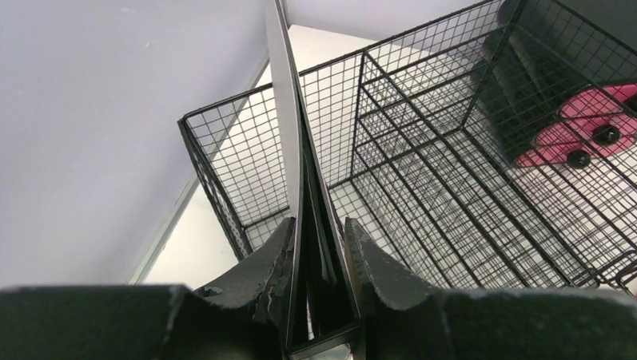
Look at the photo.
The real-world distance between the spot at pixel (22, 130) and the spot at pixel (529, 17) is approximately 60.9 cm.
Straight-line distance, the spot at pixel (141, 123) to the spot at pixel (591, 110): 58.9 cm.
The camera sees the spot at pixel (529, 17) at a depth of 45.9 cm.
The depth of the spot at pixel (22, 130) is 34.0 cm.
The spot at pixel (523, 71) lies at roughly 47.3 cm from the camera.
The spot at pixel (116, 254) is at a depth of 49.4 cm.
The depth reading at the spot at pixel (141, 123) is 48.0 cm.
